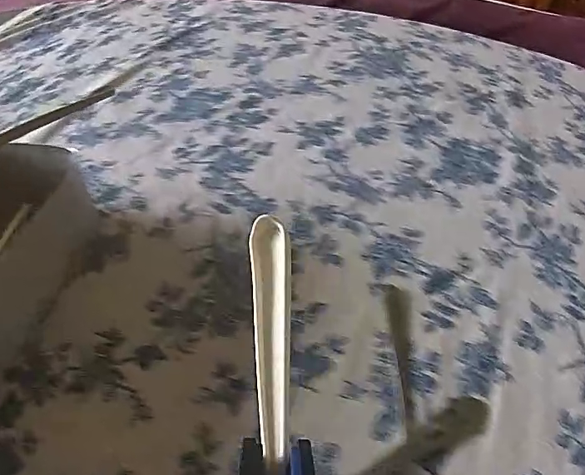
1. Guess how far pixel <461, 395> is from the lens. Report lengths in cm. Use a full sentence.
Pixel <461, 395> sits 23.5 cm from the camera.
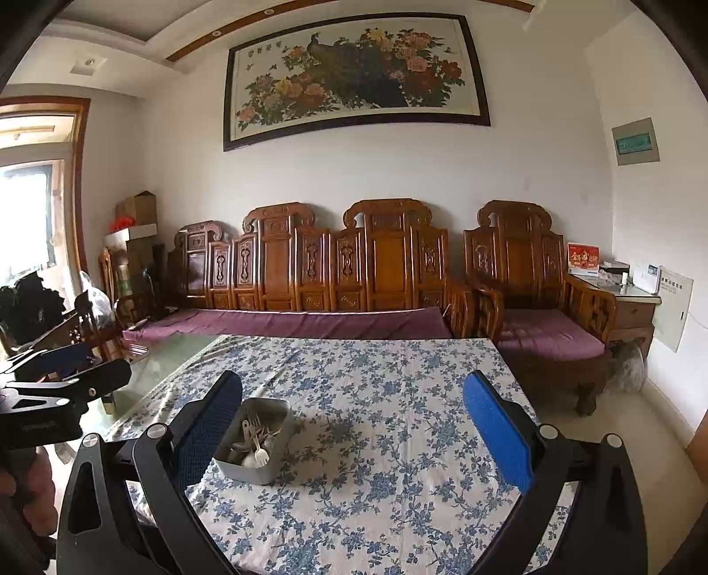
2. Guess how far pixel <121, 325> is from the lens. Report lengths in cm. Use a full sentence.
Pixel <121, 325> sits 140.9 cm from the camera.
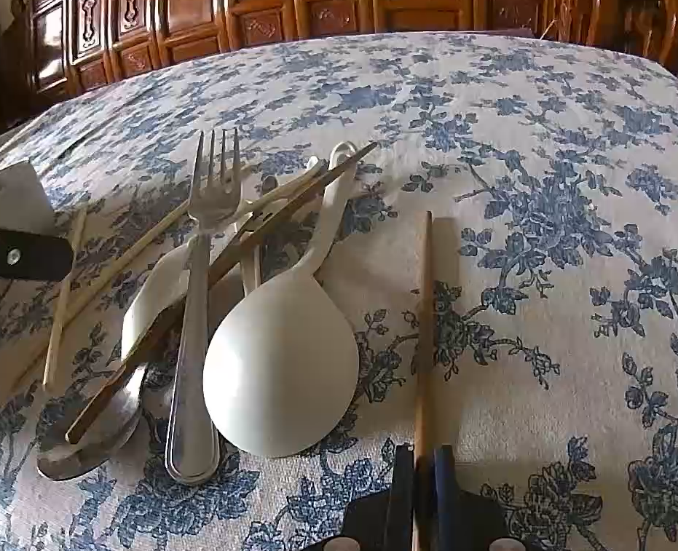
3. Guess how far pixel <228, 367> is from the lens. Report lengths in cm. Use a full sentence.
Pixel <228, 367> sits 13.8 cm from the camera.
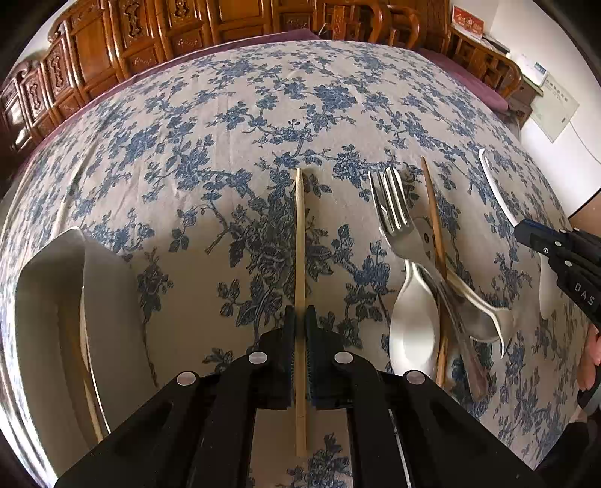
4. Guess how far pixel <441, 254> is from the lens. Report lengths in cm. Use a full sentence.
Pixel <441, 254> sits 13.2 cm from the camera.
